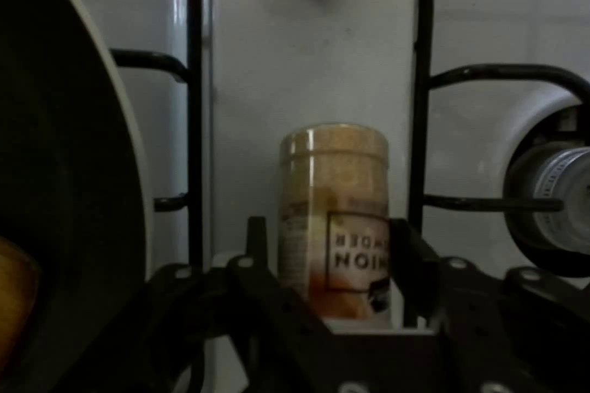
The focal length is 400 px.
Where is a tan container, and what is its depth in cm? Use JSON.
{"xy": [334, 154], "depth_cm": 14.5}
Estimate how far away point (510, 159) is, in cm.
22.8
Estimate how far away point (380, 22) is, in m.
0.192
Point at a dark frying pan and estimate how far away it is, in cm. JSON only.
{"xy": [18, 159], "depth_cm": 15.7}
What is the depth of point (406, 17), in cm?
19.4
